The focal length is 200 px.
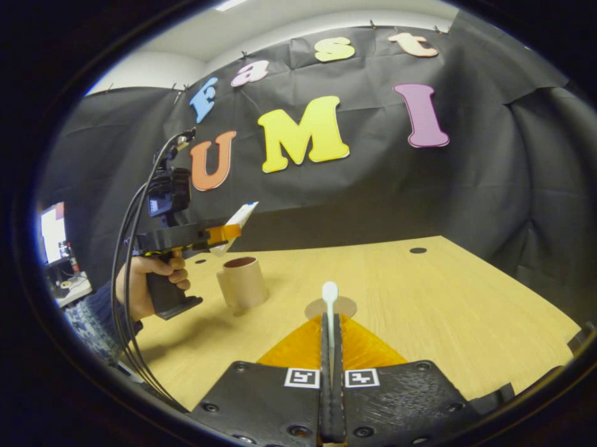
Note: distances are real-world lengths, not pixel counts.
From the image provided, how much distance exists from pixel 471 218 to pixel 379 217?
351 mm

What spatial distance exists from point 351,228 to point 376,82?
2.241 ft

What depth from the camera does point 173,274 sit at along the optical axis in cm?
23.4

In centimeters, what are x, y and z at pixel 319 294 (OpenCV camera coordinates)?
(3.7, 16.0, 37.2)

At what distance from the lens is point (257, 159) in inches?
31.49

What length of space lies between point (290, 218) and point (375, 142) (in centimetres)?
44.5

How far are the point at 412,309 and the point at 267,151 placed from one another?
78.8 centimetres

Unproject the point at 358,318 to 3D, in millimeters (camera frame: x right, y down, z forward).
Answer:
(86, 165, 262)

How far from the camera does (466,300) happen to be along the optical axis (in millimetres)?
211

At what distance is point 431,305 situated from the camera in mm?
238

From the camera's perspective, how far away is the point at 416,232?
0.62m

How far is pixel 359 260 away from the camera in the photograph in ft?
1.75

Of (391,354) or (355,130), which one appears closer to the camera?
(391,354)

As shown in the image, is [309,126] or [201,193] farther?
[201,193]

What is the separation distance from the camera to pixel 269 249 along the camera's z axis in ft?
2.74

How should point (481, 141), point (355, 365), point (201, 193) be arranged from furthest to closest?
point (201, 193) > point (481, 141) > point (355, 365)

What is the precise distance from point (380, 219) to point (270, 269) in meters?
0.42

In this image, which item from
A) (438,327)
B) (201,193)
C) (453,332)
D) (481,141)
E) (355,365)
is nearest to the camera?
(355,365)

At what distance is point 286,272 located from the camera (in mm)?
542

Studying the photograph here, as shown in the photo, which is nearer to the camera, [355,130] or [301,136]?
[355,130]

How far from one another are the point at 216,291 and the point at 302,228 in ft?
1.38

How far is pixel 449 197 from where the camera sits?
0.53m

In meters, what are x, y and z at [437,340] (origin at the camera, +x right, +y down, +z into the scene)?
(0.161, 0.165, 0.158)
